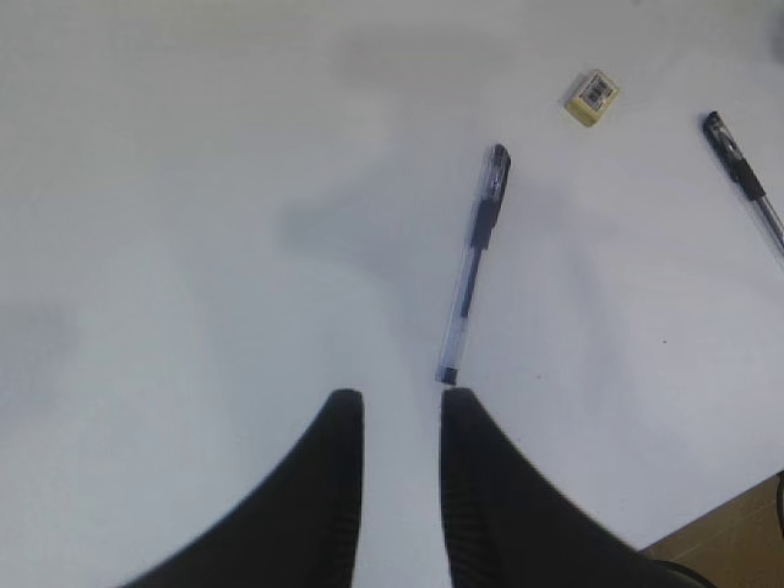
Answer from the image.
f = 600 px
Suppose a half-photo thumbnail must include the eraser. Which half, left or right, should it show?
A. right
B. left
A
Is the pixel column number of the eraser higher than that of the image's centre column?
A. no
B. yes
B
